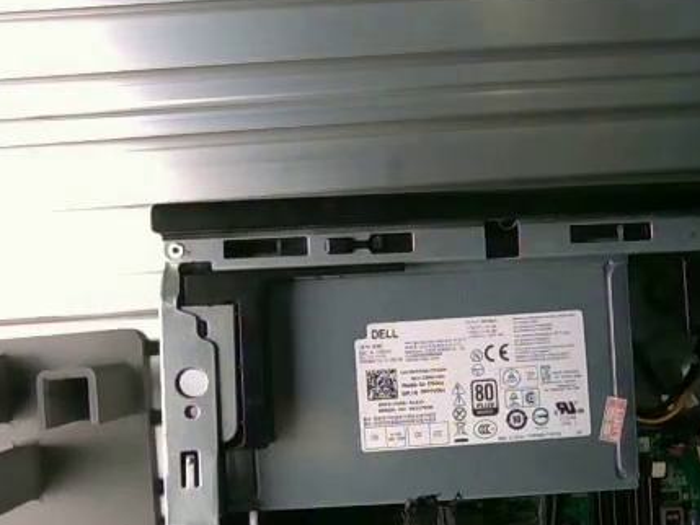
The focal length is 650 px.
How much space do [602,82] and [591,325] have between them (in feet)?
0.711

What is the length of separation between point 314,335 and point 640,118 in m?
0.262

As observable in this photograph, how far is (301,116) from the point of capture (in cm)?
38.2

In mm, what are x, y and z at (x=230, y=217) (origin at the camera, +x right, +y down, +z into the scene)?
(-37, -14, 209)

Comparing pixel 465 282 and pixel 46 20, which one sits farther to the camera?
pixel 46 20

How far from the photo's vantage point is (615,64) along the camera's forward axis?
373 millimetres

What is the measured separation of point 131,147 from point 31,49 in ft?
0.270

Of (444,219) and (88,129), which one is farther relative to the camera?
(88,129)

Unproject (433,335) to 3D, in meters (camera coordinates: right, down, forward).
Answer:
(0.028, 0.024, 0.213)

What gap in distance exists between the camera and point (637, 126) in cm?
36.9

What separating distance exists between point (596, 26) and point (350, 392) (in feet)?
0.932

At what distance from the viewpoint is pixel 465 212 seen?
20.5cm

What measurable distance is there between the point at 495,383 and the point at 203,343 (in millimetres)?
95

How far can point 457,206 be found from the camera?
0.206 metres

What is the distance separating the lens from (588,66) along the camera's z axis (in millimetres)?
374

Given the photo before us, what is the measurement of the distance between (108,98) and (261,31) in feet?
0.317

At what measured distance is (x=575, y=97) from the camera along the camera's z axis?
373 millimetres

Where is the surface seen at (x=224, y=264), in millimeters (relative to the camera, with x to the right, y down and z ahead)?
(-39, 1, 209)

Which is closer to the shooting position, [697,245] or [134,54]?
[697,245]

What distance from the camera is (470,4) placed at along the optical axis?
381mm

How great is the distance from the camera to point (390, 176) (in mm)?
375
